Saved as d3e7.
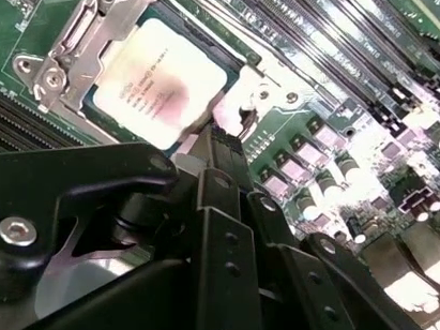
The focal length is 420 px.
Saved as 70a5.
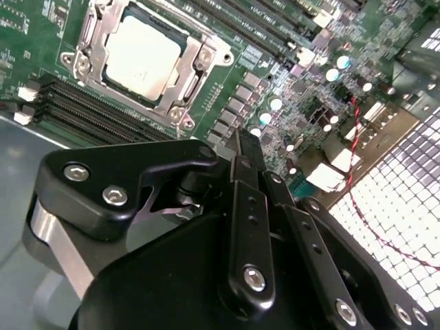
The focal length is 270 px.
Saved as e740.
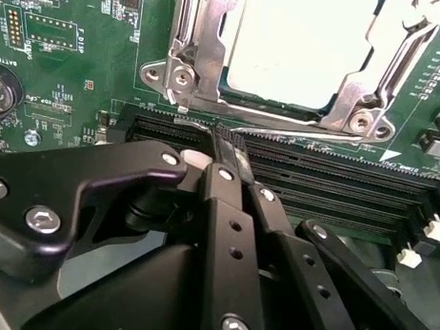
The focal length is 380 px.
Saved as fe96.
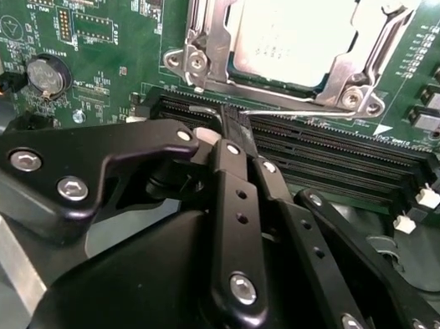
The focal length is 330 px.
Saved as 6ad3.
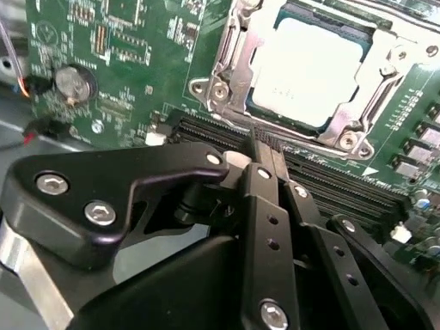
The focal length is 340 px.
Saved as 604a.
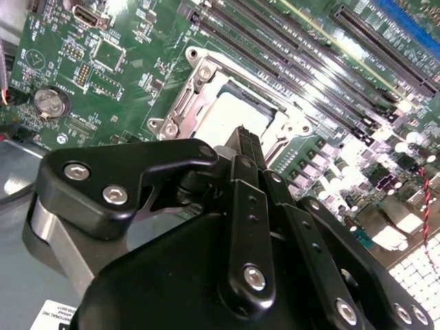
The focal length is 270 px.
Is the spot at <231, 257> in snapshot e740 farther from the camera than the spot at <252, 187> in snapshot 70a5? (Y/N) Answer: N
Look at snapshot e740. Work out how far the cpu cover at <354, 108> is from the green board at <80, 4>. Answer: About 107 millimeters
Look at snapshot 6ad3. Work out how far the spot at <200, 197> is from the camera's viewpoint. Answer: About 111 millimeters
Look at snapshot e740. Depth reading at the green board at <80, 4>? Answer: About 132 millimeters
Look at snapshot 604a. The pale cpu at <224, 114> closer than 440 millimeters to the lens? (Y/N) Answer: Y
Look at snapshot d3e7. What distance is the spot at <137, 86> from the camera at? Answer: About 164 millimeters
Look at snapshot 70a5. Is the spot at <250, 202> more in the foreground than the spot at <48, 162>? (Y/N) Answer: N
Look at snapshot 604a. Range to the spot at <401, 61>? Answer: About 167 millimeters
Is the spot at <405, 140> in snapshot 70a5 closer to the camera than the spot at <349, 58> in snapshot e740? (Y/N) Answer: N
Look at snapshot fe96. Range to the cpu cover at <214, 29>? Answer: About 133 millimeters
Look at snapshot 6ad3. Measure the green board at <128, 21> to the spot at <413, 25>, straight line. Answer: About 129 millimeters
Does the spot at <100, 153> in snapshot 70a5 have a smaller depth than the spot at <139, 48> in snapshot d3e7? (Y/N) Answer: Y
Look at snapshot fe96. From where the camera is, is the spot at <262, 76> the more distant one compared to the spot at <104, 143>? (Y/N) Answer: Y
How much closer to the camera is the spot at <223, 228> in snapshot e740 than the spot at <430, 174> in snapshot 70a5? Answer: 54 millimeters
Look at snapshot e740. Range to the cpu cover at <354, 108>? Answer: About 145 millimeters
